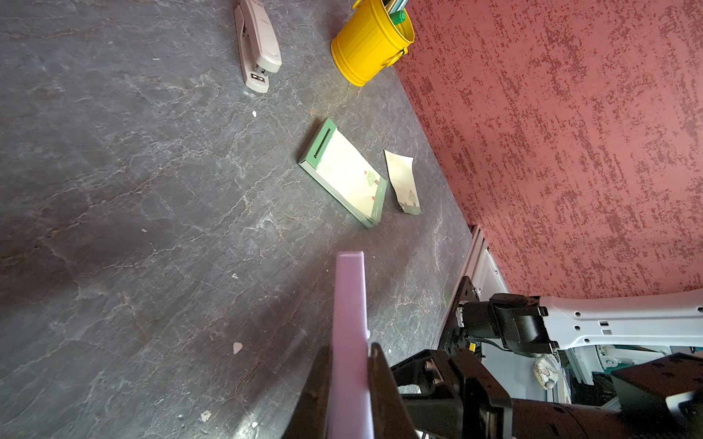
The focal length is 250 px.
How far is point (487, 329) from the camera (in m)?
0.430
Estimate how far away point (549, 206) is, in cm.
61.2
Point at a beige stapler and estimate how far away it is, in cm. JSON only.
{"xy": [260, 52], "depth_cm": 27.5}
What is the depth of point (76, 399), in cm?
15.5
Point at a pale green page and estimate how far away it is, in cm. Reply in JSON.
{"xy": [348, 172], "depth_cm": 36.9}
